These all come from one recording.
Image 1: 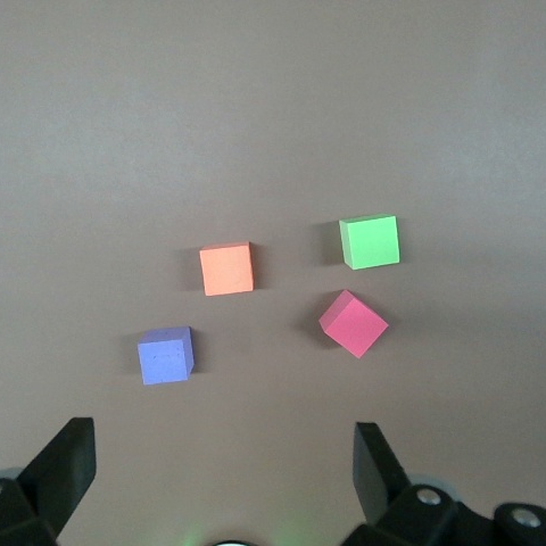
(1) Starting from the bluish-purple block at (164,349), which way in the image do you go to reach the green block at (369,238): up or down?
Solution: Up.
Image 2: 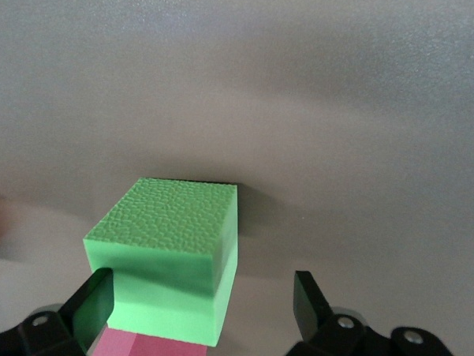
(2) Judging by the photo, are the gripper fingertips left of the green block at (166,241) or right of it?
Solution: Right.
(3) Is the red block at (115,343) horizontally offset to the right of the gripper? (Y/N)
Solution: N.
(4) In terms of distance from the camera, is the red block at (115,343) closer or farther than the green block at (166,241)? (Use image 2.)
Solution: Farther.
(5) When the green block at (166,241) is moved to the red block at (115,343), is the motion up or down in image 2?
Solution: Down.
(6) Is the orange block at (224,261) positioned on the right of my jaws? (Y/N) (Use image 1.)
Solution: N.
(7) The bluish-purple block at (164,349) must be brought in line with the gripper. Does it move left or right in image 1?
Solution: Right.
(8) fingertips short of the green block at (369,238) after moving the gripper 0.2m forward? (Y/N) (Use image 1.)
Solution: Y.
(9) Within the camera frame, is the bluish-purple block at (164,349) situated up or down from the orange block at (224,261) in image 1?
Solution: Down.
